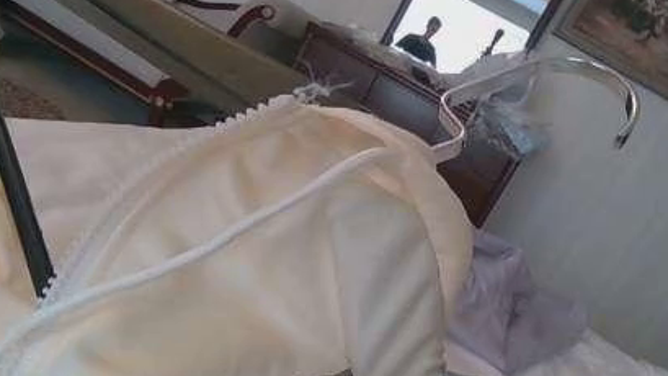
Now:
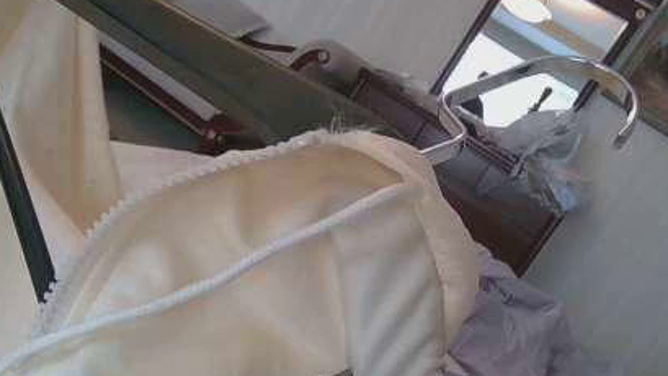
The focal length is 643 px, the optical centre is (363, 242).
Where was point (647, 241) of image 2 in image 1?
[604, 178]
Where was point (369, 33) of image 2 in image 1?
out of view
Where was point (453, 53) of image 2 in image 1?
[401, 0]
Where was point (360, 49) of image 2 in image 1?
[306, 3]
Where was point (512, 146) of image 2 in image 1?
[468, 95]
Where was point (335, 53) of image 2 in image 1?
[281, 8]
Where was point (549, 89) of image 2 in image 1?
[501, 31]
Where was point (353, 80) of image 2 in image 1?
[301, 36]
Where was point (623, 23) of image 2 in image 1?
out of view
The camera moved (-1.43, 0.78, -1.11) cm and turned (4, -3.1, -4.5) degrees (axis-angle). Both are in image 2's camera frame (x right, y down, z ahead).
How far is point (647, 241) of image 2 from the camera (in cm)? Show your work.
Same point in image 1: (604, 178)
Lens distortion: small
Without the rotation = (604, 178) rotated by (-4, 3.1, 4.5) degrees = (646, 243)
Parallax in y = 243 - 241 = 2 px, too small to triangulate
Depth by eye ≈ 314.9 cm
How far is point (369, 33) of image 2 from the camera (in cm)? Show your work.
Same point in image 1: out of view, so can't triangulate
Depth by eye ≈ 350.0 cm
